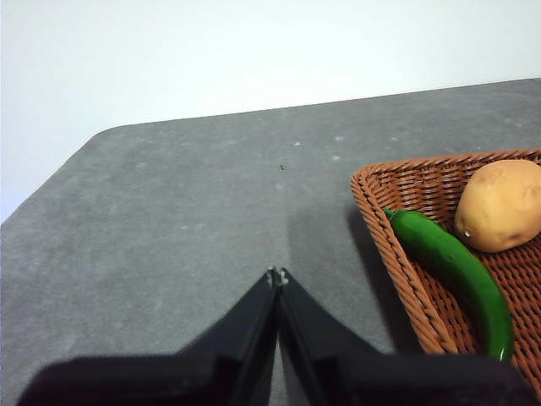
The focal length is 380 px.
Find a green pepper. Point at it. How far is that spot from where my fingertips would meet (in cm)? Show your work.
Where the fingertips would meet: pixel (276, 281), depth ≈ 13.3 cm
Green pepper: pixel (452, 274), depth ≈ 26.6 cm
Forward = object depth - fingertip depth = 26.6 - 13.3 = 13.3 cm
Right of the fingertips ≈ 12.1 cm
Down from the fingertips ≈ 2.2 cm
Total distance = sqrt(forward^2 + right^2 + down^2) = sqrt(13.3^2 + 12.1^2 + 2.2^2) = 18.1 cm
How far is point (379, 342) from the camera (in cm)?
26.3
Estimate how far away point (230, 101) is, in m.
0.742
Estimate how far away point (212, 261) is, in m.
0.356
